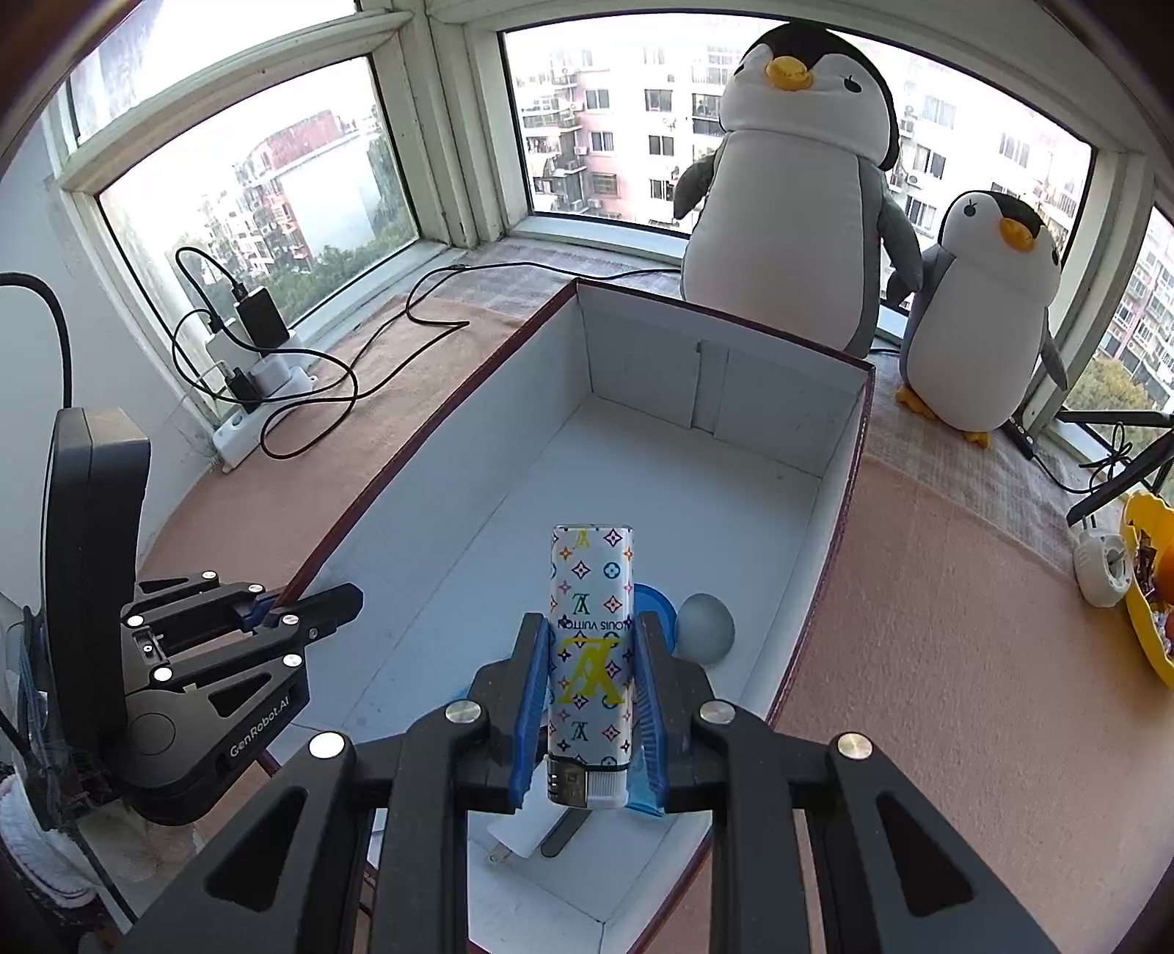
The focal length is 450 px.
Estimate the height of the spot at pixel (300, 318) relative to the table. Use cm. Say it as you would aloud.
Three centimetres.
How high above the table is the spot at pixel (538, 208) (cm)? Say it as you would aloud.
Three centimetres.
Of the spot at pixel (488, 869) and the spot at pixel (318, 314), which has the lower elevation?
The spot at pixel (488, 869).
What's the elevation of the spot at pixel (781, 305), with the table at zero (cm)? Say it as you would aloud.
Six centimetres.
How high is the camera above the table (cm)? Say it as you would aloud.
Twenty-four centimetres.
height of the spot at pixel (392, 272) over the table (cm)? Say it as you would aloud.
Two centimetres.
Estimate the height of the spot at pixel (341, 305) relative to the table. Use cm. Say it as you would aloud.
Two centimetres.
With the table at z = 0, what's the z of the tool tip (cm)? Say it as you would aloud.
Twelve centimetres.
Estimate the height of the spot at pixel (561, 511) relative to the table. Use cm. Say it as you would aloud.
Zero centimetres.
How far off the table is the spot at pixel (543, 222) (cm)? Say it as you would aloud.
Two centimetres.
